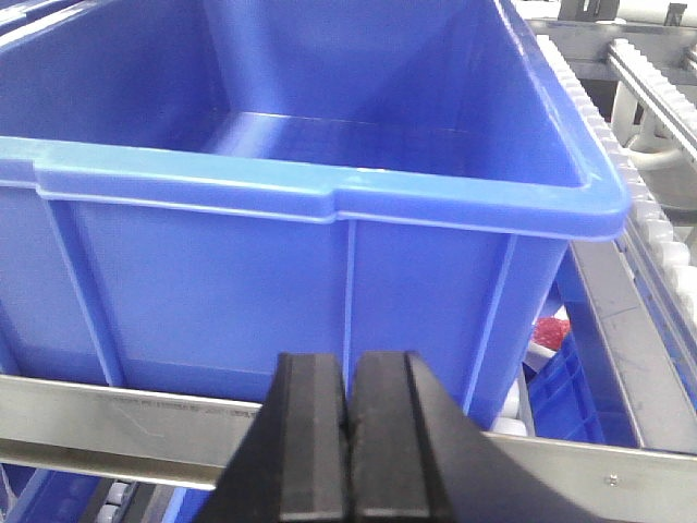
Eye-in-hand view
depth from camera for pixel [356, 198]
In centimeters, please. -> Around 22cm.
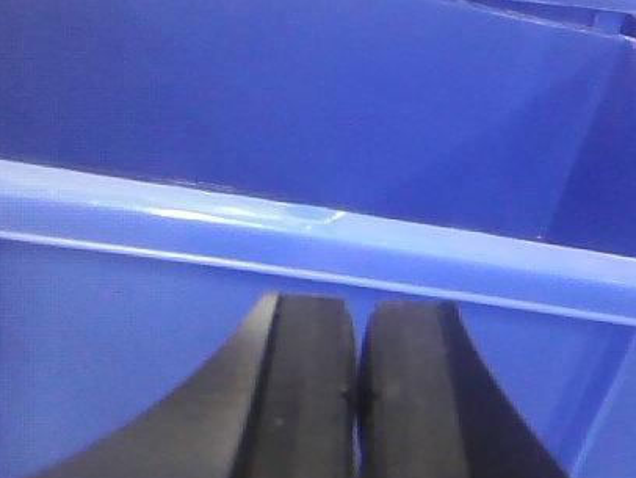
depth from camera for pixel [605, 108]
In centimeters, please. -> Around 53cm.
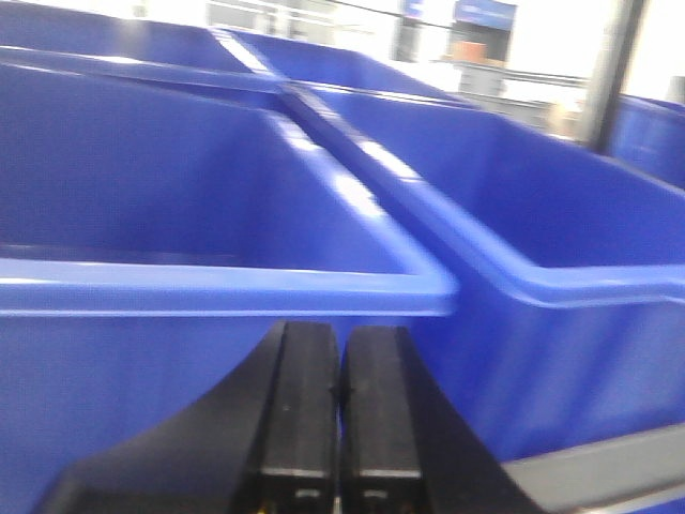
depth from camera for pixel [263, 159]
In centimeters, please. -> Around 52cm.
